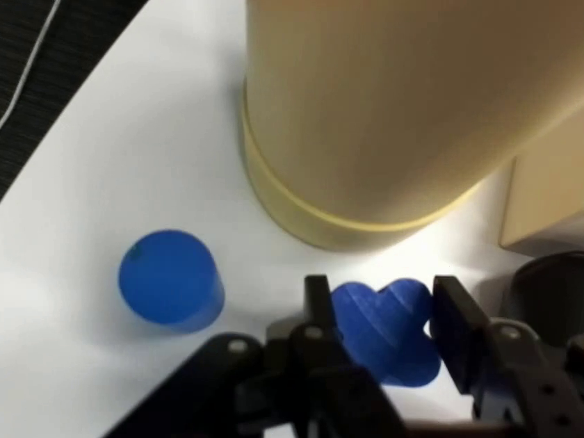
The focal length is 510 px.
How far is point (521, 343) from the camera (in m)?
0.122
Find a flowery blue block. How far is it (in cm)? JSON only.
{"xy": [386, 341], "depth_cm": 16.9}
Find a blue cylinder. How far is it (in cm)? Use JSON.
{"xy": [164, 278], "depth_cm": 14.8}
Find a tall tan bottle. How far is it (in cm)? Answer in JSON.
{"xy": [352, 140], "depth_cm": 12.0}
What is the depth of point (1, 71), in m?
1.005
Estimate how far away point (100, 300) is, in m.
0.213
